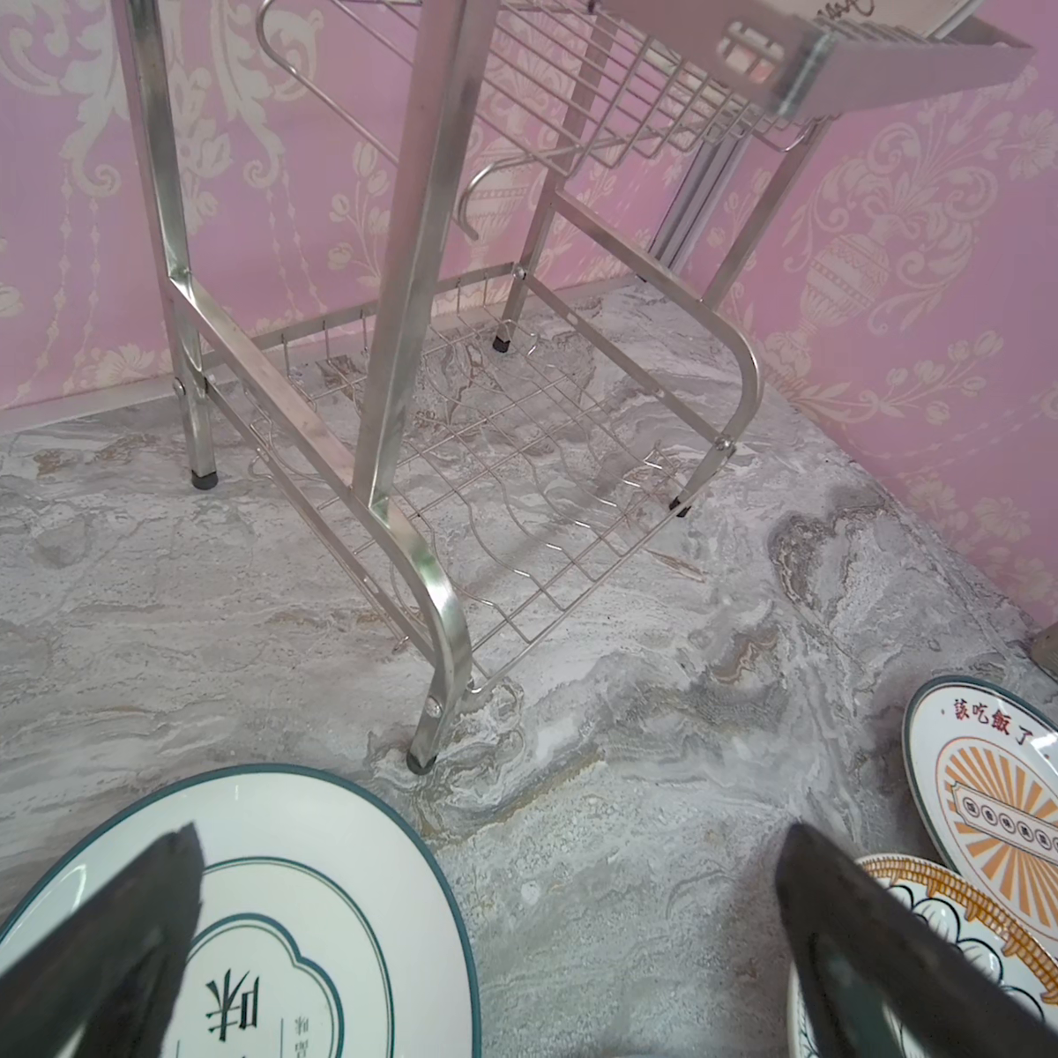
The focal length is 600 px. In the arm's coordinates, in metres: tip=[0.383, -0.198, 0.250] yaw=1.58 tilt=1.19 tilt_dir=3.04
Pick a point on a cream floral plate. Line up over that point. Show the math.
Cream floral plate: at (968, 920)
Going straight down, the gripper lands at: (338, 997)
Offset right in the image ≈ 0.353 m
Offset up in the image ≈ 0.036 m
Image right, in the arm's axes = (cos(yaw), sin(yaw)) = (cos(1.58), sin(1.58)) = (-0.009, 1.000)
Image up, in the arm's axes = (-sin(yaw), cos(yaw)) = (-1.000, -0.009)
Move = offset right * image right + offset up * image up = 0.353 * (-0.009, 1.000) + 0.036 * (-1.000, -0.009) = (-0.039, 0.353) m
New position = tip + move = (0.383, -0.198) + (-0.039, 0.353) = (0.344, 0.155) m
Distance to move = sqrt((-0.039)^2 + 0.353^2) = 0.355 m
Lined up before the move (within 0.02 m)? 0.355 >= 0.02, so no
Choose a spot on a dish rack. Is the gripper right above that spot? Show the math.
Dish rack: at (434, 435)
Going straight down, the gripper lands at: (338, 997)
Offset right in the image ≈ 0.023 m
Offset up in the image ≈ 0.351 m
Image right, in the arm's axes = (cos(yaw), sin(yaw)) = (cos(1.58), sin(1.58)) = (-0.009, 1.000)
Image up, in the arm's axes = (-sin(yaw), cos(yaw)) = (-1.000, -0.009)
Move = offset right * image right + offset up * image up = 0.023 * (-0.009, 1.000) + 0.351 * (-1.000, -0.009) = (-0.351, 0.020) m
New position = tip + move = (0.383, -0.198) + (-0.351, 0.020) = (0.032, -0.178) m
Distance to move = sqrt((-0.351)^2 + 0.020^2) = 0.352 m
Lined up (within 0.02 m)? 0.352 >= 0.02, so no
